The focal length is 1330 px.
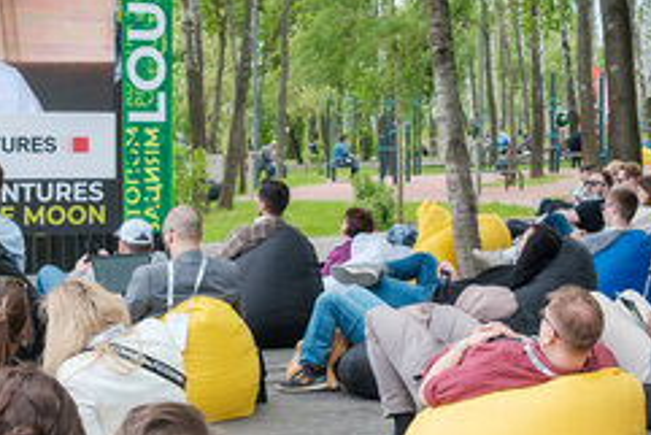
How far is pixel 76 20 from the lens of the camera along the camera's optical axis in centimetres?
1328

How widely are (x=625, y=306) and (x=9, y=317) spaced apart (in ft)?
12.8

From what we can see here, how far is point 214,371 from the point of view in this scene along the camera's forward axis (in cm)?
691

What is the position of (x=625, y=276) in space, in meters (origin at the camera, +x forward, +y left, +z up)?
(9.36, -2.07, -0.41)

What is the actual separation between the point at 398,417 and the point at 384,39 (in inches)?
941

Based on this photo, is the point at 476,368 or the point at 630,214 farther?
the point at 630,214

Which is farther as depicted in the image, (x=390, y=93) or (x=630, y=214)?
(x=390, y=93)

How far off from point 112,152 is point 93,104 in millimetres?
533

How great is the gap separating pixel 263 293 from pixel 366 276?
801 millimetres

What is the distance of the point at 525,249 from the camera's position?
7.81 meters

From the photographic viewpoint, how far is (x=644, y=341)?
269 inches

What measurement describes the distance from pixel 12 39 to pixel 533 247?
278 inches

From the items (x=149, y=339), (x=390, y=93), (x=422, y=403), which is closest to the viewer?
(x=149, y=339)

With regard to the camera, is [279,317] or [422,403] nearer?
[422,403]

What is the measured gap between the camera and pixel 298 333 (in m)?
9.19

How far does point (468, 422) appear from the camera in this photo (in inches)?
210

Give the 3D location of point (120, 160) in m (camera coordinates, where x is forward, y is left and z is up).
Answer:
(13.53, 2.11, 0.58)

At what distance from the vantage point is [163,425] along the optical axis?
2.19m

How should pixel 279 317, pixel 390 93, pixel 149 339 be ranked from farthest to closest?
pixel 390 93 → pixel 279 317 → pixel 149 339

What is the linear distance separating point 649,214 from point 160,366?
21.3ft

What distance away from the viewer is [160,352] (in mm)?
5071

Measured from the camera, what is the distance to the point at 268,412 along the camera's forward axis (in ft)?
24.2

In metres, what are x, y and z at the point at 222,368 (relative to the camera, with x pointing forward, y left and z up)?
(6.94, 0.54, -0.79)
